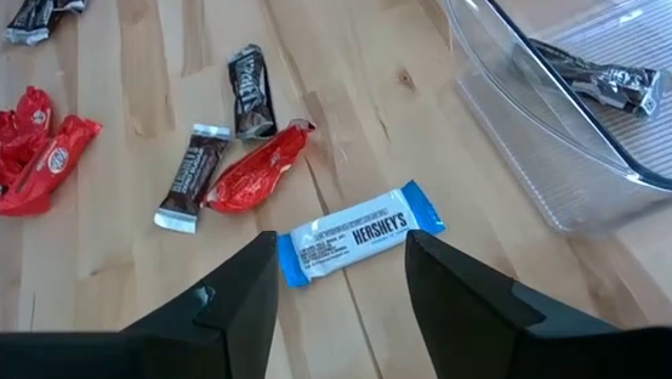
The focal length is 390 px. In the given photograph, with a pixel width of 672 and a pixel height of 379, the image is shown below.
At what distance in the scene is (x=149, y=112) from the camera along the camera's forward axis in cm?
30.8

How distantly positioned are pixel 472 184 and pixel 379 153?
0.194 ft

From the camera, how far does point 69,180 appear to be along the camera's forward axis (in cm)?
29.5

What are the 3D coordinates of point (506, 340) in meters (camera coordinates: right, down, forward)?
(0.027, 0.024, 0.064)

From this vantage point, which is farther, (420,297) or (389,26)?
(389,26)

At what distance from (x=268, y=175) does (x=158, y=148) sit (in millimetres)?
103

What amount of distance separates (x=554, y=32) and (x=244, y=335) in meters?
0.287

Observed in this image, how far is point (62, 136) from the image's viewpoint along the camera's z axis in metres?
0.289

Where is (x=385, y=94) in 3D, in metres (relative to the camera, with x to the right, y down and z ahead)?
(0.033, -0.065, 0.272)

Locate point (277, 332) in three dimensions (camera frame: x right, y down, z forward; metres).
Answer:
(-0.033, 0.080, 0.221)

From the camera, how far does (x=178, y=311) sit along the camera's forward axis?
0.062m

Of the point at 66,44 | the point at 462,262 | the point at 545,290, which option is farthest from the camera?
the point at 66,44

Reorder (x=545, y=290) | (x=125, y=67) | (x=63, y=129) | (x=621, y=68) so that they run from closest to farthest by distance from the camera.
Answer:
(x=545, y=290) → (x=621, y=68) → (x=63, y=129) → (x=125, y=67)

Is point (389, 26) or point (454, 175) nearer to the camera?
point (454, 175)

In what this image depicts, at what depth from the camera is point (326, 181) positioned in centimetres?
25.3

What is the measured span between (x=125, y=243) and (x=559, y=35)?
0.323 metres

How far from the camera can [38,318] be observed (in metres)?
0.251

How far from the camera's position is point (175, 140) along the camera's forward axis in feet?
0.956

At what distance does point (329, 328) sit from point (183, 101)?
0.676 ft

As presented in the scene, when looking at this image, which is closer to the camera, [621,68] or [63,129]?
[621,68]

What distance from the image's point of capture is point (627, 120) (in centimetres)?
23.2

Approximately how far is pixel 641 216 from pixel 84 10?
0.488 m

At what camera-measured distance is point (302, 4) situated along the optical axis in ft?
1.064
